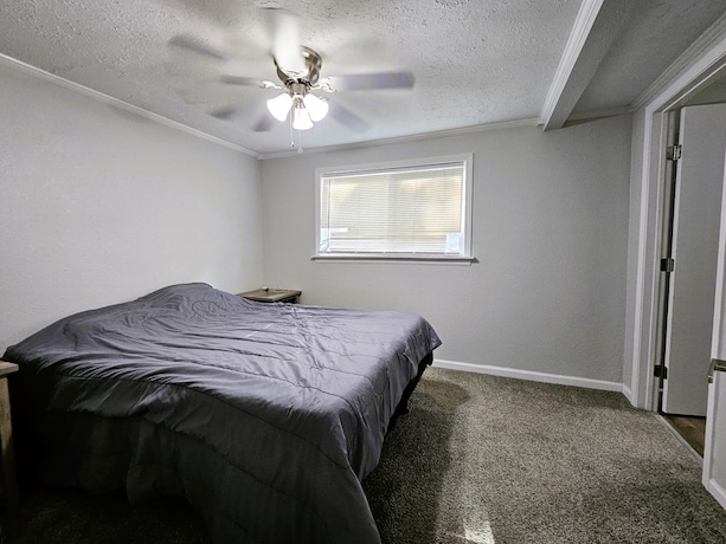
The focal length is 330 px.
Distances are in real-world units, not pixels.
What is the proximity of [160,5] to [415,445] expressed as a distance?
267 centimetres

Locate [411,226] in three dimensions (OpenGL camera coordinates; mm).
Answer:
(510, 478, -3448)

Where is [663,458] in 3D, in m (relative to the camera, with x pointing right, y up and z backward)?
(1.75, -1.08, -1.91)

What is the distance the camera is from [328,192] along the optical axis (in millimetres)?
3793

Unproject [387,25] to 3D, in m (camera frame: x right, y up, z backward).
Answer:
(0.13, 1.24, -1.66)

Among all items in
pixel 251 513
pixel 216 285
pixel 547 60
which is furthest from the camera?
pixel 216 285

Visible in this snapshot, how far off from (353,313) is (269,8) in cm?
195

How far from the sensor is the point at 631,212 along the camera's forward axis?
8.61 ft

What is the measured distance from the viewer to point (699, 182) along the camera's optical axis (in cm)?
219

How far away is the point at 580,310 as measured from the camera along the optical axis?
9.36ft

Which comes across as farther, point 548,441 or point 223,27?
point 548,441

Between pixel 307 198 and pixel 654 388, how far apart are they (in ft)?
11.8

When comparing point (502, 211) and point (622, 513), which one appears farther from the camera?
point (502, 211)

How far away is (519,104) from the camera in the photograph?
2.58m

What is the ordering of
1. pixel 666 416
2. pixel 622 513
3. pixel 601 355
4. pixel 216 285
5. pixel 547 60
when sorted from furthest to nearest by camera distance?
pixel 216 285 > pixel 601 355 > pixel 666 416 > pixel 547 60 > pixel 622 513

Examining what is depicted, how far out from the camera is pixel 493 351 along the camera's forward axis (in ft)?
10.4

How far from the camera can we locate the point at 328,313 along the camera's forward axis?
2681 mm

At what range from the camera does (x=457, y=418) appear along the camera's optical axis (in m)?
2.37

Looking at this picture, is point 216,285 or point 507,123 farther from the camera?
point 216,285

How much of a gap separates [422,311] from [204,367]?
7.53 feet

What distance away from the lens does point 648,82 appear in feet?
7.22

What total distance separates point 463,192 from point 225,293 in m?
2.47

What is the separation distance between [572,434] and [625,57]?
2342 millimetres
